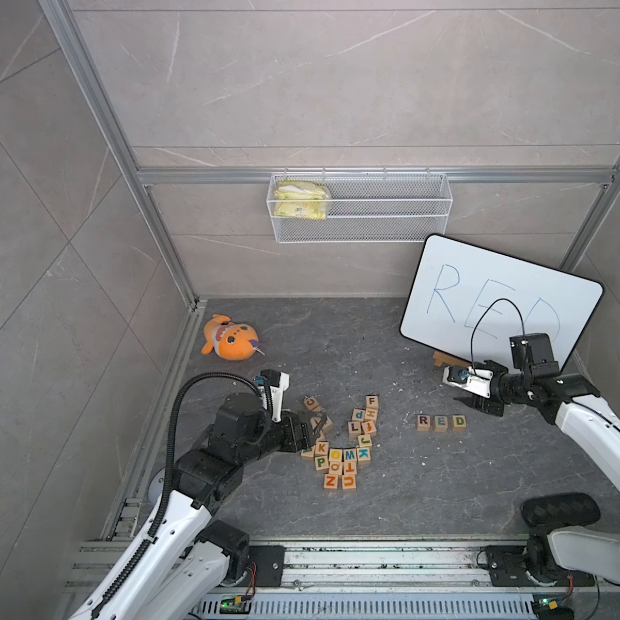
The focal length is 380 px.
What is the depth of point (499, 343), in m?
0.950
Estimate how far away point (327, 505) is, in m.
0.832
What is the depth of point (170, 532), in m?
0.472
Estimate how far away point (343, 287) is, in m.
1.248
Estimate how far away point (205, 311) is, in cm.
120.9
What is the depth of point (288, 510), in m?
0.825
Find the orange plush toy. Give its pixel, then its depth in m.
(228, 339), 1.014 m
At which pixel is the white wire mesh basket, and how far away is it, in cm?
(298, 215), 88.1 cm
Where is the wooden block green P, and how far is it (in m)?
(322, 463), 0.862 m
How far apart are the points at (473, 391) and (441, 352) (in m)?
0.314
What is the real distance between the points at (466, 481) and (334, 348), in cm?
49.3
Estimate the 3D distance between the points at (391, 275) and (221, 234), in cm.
52.9
